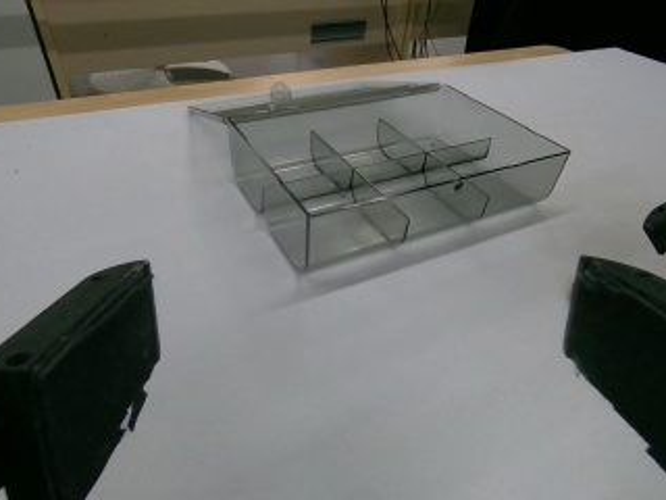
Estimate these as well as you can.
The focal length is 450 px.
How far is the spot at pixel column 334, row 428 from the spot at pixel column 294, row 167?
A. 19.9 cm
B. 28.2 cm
A
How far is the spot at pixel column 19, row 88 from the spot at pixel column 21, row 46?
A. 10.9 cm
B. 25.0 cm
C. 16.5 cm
A
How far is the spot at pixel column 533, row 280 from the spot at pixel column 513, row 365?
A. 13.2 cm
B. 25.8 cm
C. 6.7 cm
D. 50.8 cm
C
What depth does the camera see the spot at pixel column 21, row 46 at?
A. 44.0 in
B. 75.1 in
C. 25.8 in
A
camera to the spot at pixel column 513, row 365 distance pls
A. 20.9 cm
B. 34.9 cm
A
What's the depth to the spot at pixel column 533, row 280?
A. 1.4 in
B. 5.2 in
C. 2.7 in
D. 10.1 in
D
